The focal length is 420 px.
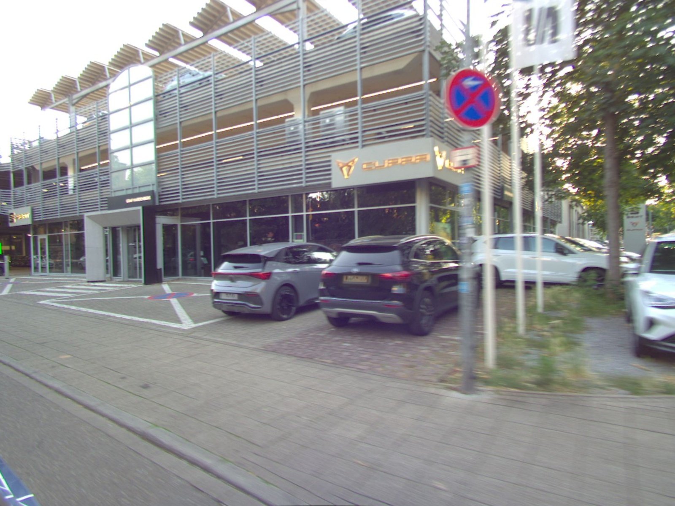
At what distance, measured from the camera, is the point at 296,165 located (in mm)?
13830

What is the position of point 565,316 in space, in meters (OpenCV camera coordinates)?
(4.29, 1.16, 8.07)

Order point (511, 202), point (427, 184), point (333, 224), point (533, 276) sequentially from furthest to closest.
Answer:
1. point (333, 224)
2. point (511, 202)
3. point (427, 184)
4. point (533, 276)

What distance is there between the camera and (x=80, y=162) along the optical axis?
2423 centimetres

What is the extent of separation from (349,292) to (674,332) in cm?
401

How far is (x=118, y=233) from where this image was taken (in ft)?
61.7

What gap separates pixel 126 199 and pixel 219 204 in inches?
186

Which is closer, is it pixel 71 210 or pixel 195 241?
pixel 195 241

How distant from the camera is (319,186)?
46.7 feet

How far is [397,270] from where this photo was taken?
20.7 ft

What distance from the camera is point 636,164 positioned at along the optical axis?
12031 mm

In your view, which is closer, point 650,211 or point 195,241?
point 195,241

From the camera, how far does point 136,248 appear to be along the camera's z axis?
18.4 m

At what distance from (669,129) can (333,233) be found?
26372 millimetres

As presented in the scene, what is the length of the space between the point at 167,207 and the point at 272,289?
12.7 metres

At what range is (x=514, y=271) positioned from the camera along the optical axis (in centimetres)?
1182

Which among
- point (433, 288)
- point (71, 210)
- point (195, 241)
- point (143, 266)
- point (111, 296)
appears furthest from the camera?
point (71, 210)

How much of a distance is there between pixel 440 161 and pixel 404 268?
5.95 meters

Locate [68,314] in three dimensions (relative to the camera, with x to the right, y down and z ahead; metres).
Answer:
(-7.29, 1.62, 11.17)

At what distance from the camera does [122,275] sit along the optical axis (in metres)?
18.9

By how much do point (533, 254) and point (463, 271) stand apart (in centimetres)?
845

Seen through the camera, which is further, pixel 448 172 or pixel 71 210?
pixel 71 210

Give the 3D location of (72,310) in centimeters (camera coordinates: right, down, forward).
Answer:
(-754, 158, 1174)
